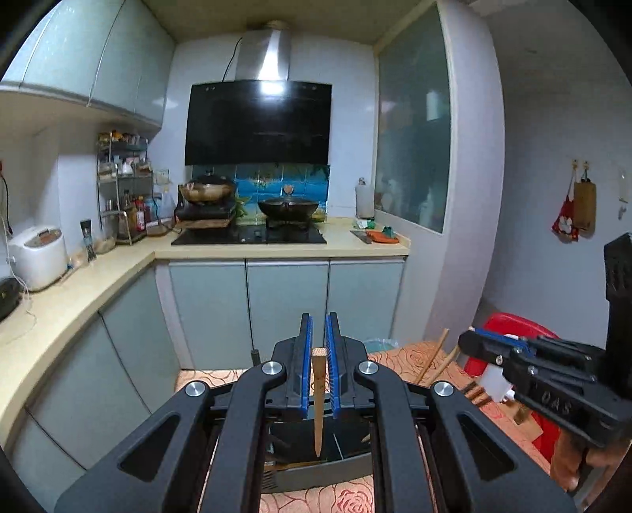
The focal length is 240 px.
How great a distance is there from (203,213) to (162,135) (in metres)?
0.754

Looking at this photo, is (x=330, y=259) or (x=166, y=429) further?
(x=330, y=259)

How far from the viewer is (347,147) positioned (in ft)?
4.696

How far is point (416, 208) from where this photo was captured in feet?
3.447

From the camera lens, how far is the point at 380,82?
1.256m

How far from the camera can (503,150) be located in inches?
28.93

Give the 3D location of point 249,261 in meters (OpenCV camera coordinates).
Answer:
(-0.280, -0.003, 1.014)

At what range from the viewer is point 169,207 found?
1277 mm

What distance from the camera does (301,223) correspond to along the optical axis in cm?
129.5

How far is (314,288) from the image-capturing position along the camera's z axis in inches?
43.42

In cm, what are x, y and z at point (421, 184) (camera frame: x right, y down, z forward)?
(48.1, -35.0, 99.3)

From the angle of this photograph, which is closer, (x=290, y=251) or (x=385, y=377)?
(x=385, y=377)

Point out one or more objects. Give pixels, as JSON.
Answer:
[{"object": "dark caddy", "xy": [316, 471]}]

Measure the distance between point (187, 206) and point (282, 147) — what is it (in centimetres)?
61.7

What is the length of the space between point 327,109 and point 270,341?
132.8 cm

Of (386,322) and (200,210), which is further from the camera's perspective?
(386,322)

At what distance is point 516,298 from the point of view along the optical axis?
160.7 centimetres

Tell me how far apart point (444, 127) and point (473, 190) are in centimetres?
27.6
